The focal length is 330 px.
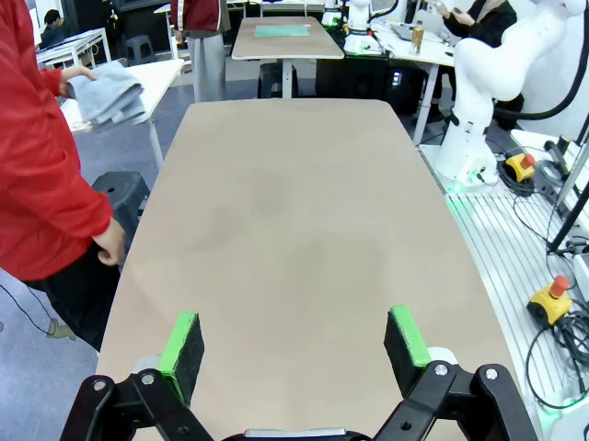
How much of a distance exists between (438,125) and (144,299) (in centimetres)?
284.7

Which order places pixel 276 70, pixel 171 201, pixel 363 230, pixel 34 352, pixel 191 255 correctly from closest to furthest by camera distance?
pixel 191 255 < pixel 363 230 < pixel 171 201 < pixel 34 352 < pixel 276 70

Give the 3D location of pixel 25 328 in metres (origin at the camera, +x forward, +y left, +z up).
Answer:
(1.276, 1.386, -0.527)

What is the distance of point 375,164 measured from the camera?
71.4cm

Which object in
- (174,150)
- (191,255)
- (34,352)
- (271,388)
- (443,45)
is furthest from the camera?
(443,45)

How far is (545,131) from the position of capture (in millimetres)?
2462

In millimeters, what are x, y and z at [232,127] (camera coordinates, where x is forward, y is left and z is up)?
(824, 154, 257)

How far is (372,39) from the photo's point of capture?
1.773 meters

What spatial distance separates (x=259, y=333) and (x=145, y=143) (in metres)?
2.416

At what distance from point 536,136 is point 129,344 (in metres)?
1.496

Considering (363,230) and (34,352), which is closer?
(363,230)

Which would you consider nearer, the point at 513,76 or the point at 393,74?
the point at 513,76

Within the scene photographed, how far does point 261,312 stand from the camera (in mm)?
462

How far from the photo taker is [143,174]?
2143 millimetres

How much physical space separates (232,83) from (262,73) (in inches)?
32.17

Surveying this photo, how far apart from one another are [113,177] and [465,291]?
151.7cm

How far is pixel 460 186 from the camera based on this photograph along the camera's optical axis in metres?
0.866

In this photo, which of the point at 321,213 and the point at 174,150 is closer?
the point at 321,213

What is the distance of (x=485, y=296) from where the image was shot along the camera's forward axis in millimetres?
475

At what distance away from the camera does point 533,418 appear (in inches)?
17.01

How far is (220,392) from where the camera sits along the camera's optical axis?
0.378 metres

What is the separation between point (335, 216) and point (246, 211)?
0.162m

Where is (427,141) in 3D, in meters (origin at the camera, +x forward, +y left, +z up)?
(2.428, -1.063, 0.678)
